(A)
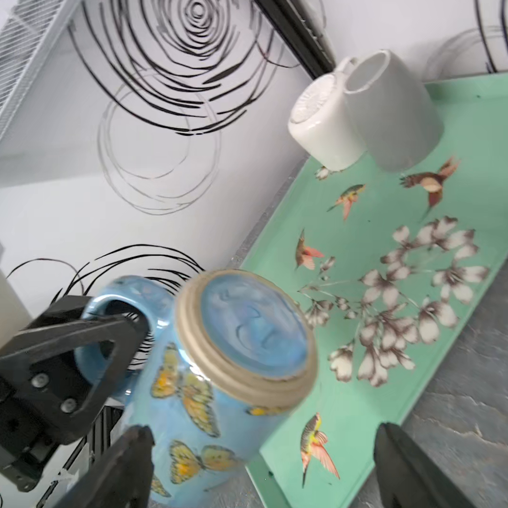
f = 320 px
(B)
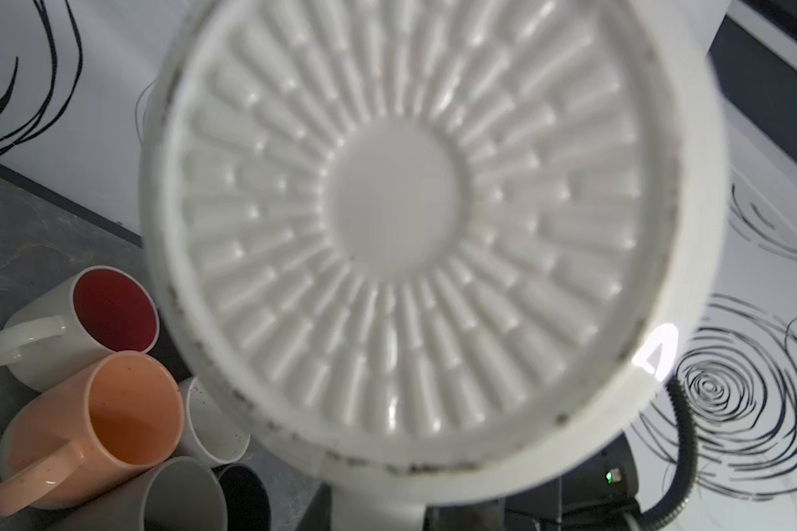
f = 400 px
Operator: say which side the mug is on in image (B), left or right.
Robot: Left
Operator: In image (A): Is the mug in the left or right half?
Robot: Right
